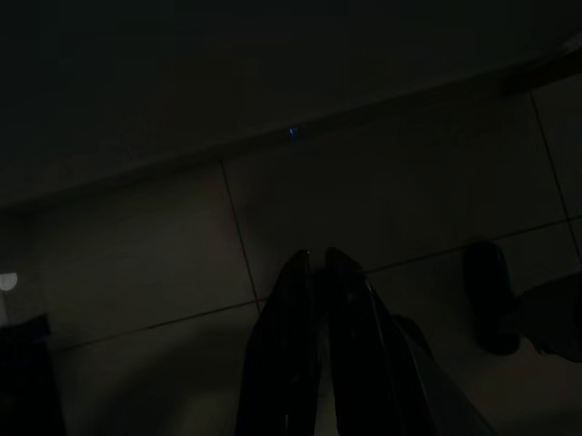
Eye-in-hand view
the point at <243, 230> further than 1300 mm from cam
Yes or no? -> No.
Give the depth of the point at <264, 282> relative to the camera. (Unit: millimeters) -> The camera depth at the point at <264, 282> is 654 mm.
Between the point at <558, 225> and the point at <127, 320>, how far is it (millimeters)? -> The estimated distance from the point at <558, 225> to the point at <127, 320> is 797 mm.
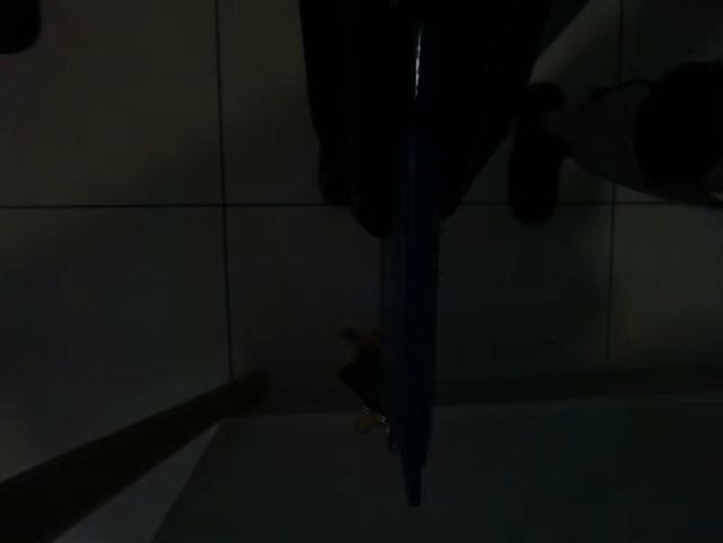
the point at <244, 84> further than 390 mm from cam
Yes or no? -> Yes.
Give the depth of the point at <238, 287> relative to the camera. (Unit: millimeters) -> The camera depth at the point at <238, 287> is 646 mm.
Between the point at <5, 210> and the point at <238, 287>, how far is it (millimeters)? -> The estimated distance from the point at <5, 210> to the point at <238, 287> is 345 mm.
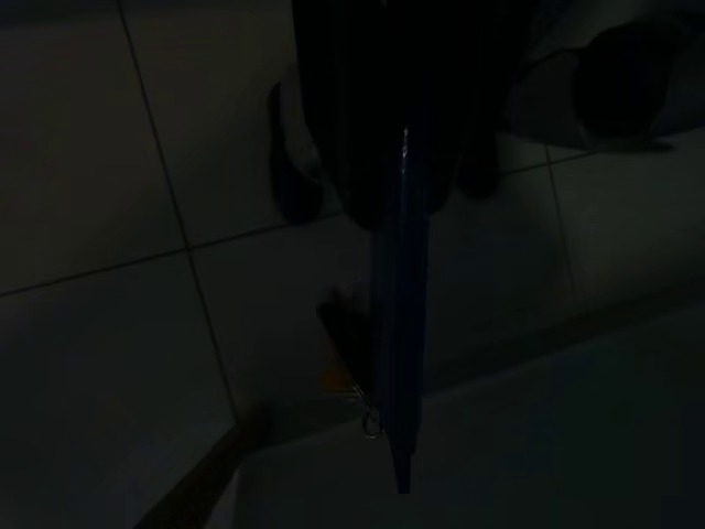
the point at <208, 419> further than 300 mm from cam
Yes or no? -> Yes.
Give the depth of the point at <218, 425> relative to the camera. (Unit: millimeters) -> The camera depth at the point at <218, 425> is 626 mm.
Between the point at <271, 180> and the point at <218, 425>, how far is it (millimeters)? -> The estimated distance from the point at <271, 180> to the point at <218, 425> is 360 mm.
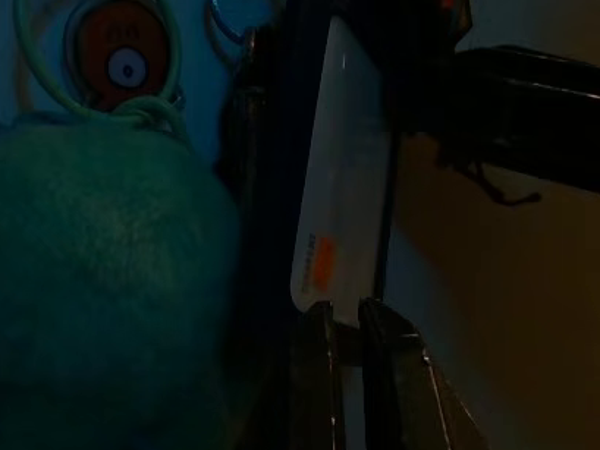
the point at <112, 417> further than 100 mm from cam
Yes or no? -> Yes.
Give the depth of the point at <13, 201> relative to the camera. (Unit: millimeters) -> The camera depth at the point at <13, 201> is 108 mm.
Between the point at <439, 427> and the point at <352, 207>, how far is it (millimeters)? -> The estimated distance from the point at <439, 427> to the point at <352, 207> is 102 mm.
